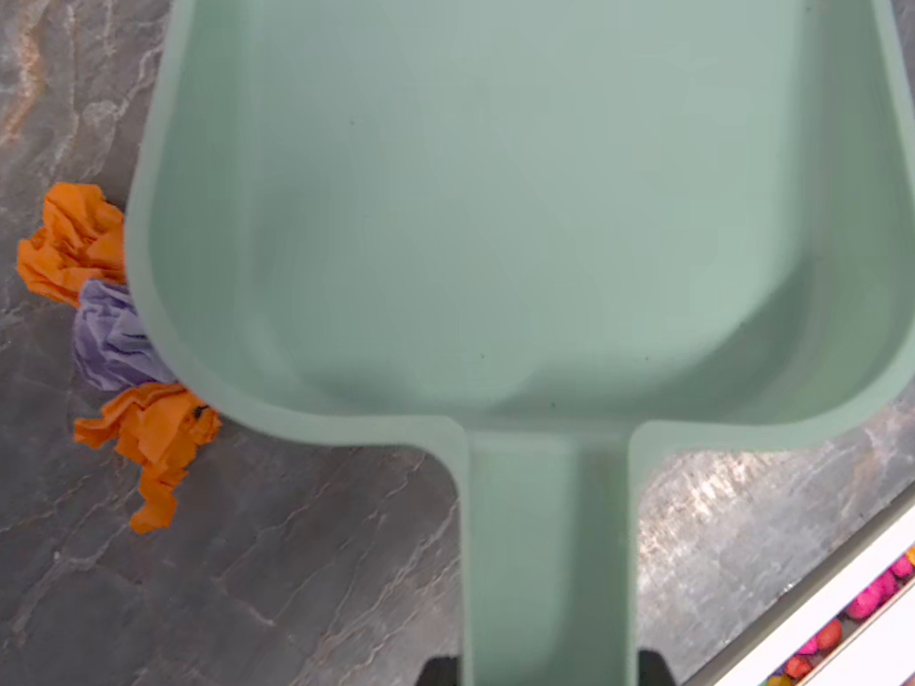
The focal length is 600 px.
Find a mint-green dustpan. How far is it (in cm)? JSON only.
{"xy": [533, 226], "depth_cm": 13.2}
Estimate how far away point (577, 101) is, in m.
0.136
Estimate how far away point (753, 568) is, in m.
0.190
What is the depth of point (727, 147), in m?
0.135
